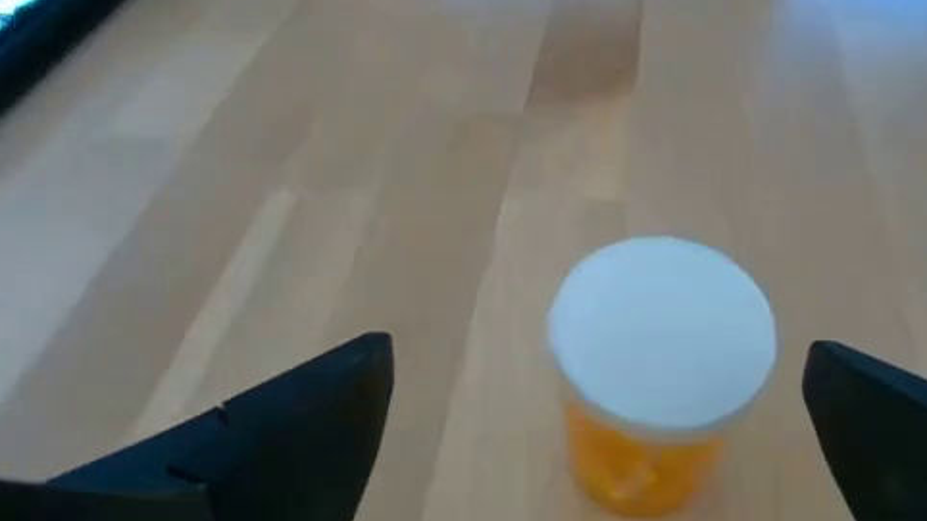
Does the wide white cap at (x=660, y=318) measure wider than 2cm across?
Answer:
yes
